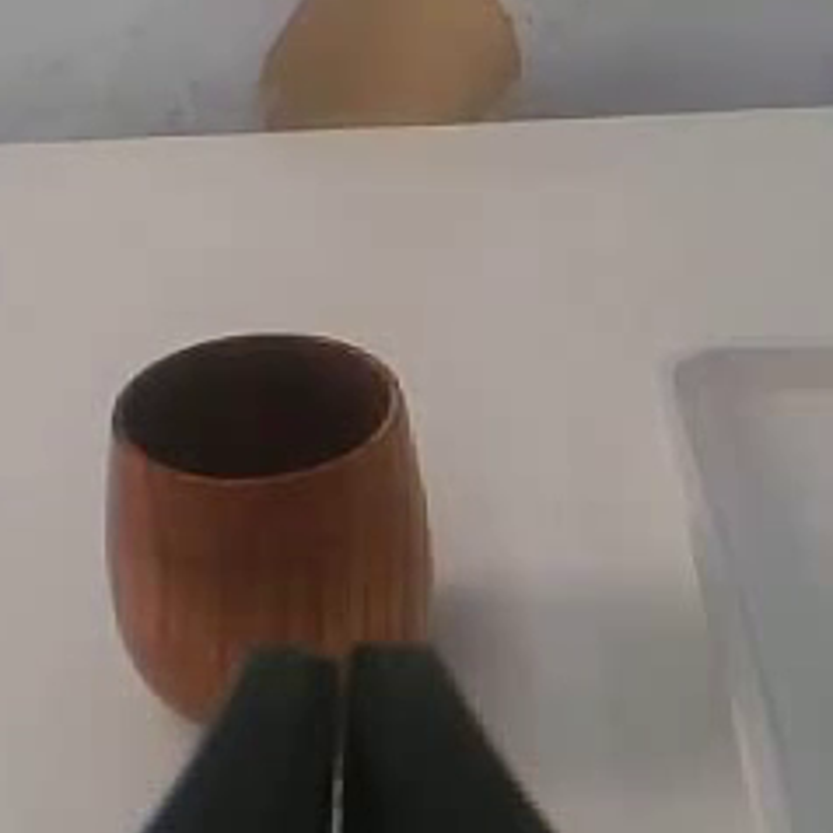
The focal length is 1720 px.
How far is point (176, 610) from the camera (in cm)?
37.5
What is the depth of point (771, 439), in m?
0.511
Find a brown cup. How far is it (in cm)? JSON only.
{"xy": [264, 519], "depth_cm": 36.0}
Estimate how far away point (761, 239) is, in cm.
63.8
